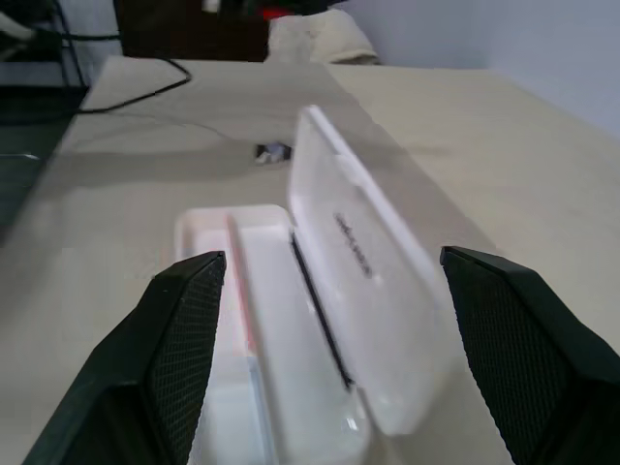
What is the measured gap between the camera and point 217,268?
99mm

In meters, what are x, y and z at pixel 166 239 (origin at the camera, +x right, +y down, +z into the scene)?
(-0.105, 0.007, 0.288)

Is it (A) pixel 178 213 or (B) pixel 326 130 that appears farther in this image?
(A) pixel 178 213

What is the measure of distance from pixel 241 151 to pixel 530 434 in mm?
379

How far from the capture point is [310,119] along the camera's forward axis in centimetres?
24.9

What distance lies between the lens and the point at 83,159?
0.373 metres

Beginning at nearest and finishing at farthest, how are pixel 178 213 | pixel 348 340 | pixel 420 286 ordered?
pixel 420 286
pixel 348 340
pixel 178 213

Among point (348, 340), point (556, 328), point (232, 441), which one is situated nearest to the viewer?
point (556, 328)

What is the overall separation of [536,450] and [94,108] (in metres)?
0.529

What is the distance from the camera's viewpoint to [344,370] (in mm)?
212

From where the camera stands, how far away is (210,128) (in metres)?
0.447

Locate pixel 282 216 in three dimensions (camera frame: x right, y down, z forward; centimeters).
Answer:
(-1.8, -1.2, 30.9)

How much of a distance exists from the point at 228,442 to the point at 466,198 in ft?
1.030

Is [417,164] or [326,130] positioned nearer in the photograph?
[326,130]

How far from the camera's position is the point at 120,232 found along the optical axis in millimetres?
291

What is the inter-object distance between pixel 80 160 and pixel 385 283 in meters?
0.334

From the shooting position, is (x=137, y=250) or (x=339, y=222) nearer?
(x=339, y=222)

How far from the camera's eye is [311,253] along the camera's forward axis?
0.869 ft

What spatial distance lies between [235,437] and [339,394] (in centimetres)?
5.7

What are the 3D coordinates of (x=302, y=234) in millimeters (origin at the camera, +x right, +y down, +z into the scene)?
(-2, 3, 280)

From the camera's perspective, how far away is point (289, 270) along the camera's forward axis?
10.71 inches

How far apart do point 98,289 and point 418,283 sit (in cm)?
20.5

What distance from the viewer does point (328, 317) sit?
239mm
